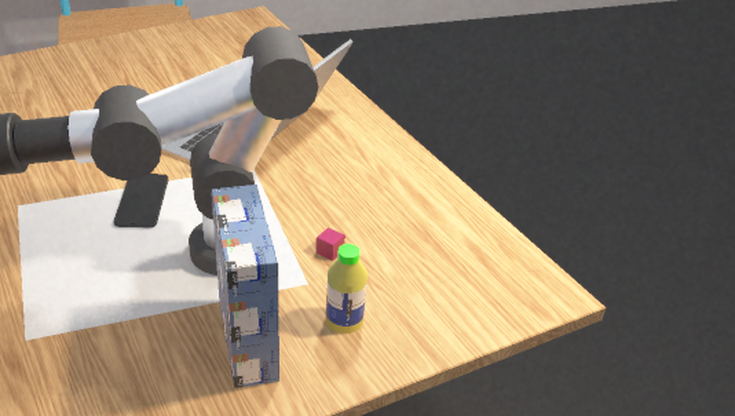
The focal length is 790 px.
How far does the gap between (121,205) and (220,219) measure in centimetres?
42.7

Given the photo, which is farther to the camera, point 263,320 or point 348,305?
point 348,305

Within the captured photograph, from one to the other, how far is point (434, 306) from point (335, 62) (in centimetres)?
56.4

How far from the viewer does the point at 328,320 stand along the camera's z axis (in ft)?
3.798

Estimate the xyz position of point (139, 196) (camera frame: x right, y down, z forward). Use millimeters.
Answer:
(-405, -22, 1379)

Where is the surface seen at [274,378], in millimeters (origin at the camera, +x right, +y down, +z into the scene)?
(-127, 232, 1064)

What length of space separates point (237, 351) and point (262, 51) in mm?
405

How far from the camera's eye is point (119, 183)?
141.9 centimetres

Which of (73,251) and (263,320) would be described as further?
(73,251)

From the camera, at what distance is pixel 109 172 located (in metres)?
1.045

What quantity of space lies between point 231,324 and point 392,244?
41.5 centimetres

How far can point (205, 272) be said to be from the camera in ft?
4.048

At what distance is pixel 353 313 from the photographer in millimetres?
1133

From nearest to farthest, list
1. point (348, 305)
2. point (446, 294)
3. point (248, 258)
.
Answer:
point (248, 258)
point (348, 305)
point (446, 294)

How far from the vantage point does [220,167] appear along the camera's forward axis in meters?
1.133

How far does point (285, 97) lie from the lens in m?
1.080

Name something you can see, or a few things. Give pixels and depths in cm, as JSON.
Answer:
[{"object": "block", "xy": [329, 244], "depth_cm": 126.8}, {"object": "phone", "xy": [142, 201], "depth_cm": 136.6}, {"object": "bottle", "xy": [346, 291], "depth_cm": 110.5}, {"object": "box", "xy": [247, 284], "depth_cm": 95.0}]

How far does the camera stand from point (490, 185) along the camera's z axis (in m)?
2.765
